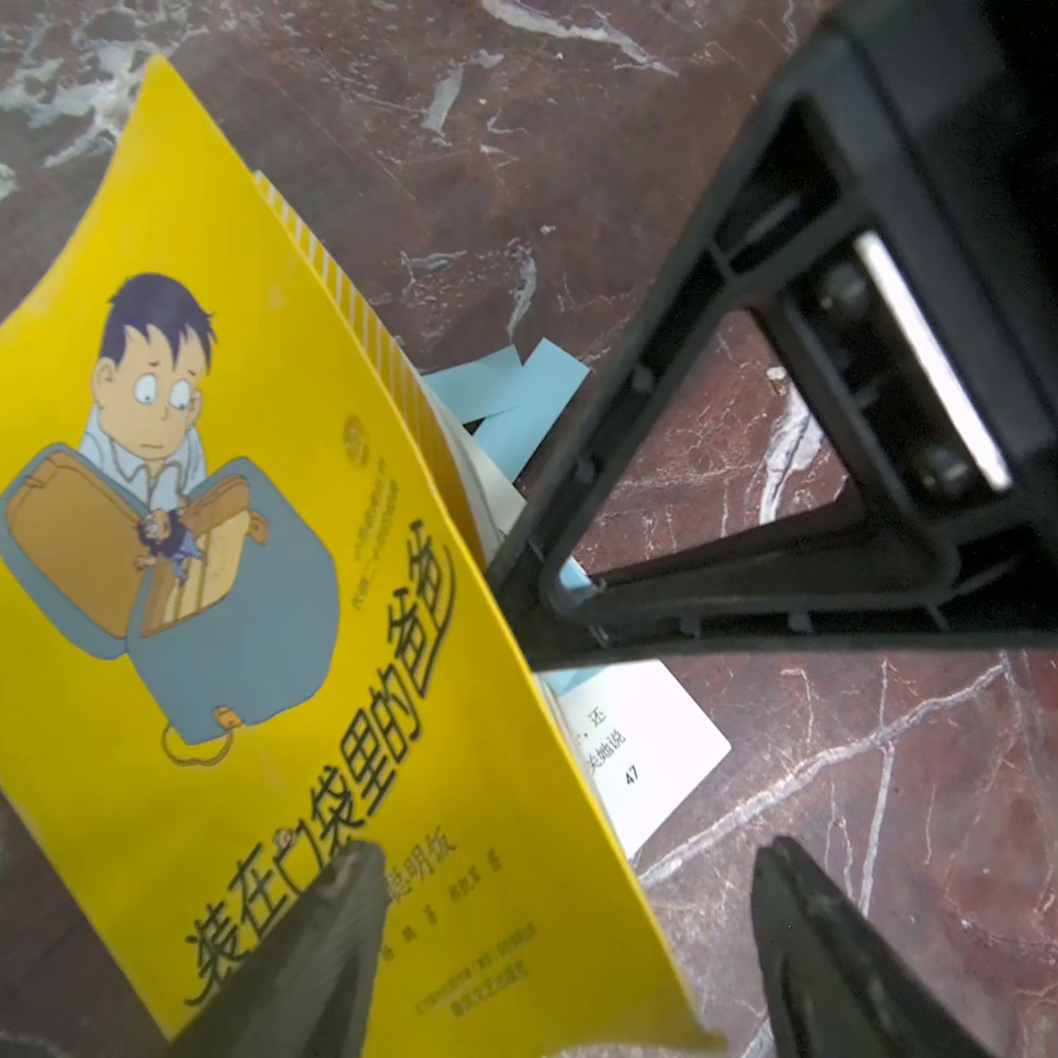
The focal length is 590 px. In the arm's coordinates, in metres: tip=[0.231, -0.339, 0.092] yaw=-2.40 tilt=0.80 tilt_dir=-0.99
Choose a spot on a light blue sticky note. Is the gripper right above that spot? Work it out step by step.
Light blue sticky note: pixel (547, 380)
Where the gripper would land: (522, 807)
Error right in the image ~ 0.006 m
Error up in the image ~ 0.128 m
Image right, in the arm's axes = (cos(yaw), sin(yaw)) = (cos(-2.40), sin(-2.40)) = (-0.737, -0.675)
Image up, in the arm's axes = (-sin(yaw), cos(yaw)) = (0.675, -0.737)
Move = error right * image right + error up * image up = 0.006 * (-0.737, -0.675) + 0.128 * (0.675, -0.737) = (0.082, -0.098) m
Goal = tip + move = (0.231, -0.339) + (0.082, -0.098) = (0.313, -0.437) m
Distance to move = sqrt(0.082**2 + (-0.098)**2) = 0.128 m
Lined up (within 0.02 m)? 0.128 >= 0.02, so no
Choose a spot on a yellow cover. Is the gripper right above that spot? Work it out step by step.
Yellow cover: pixel (183, 597)
Where the gripper would land: (522, 807)
Error right in the image ~ -0.087 m
Error up in the image ~ 0.049 m
Image right, in the arm's axes = (cos(yaw), sin(yaw)) = (cos(-2.40), sin(-2.40)) = (-0.737, -0.675)
Image up, in the arm's axes = (-sin(yaw), cos(yaw)) = (0.675, -0.737)
Move = error right * image right + error up * image up = -0.087 * (-0.737, -0.675) + 0.049 * (0.675, -0.737) = (0.097, 0.023) m
Goal = tip + move = (0.231, -0.339) + (0.097, 0.023) = (0.328, -0.316) m
Distance to move = sqrt(0.097**2 + 0.023**2) = 0.100 m
Lined up (within 0.02 m)? 0.100 >= 0.02, so no
